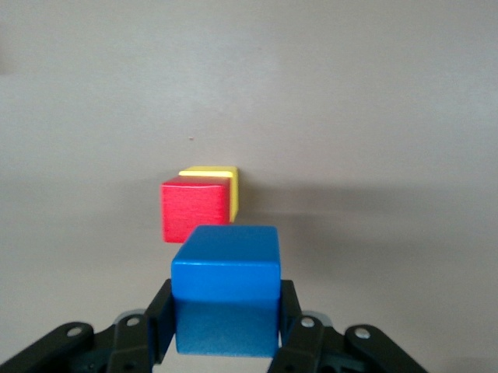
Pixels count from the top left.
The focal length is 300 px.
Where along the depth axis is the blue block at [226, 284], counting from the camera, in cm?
approximately 13.4 cm
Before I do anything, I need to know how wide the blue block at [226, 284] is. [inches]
approximately 1.9 in
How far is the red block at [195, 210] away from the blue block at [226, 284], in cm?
approximately 11.0 cm
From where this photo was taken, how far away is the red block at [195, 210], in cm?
approximately 23.6 cm
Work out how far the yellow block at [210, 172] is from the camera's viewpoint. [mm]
approximately 286 mm
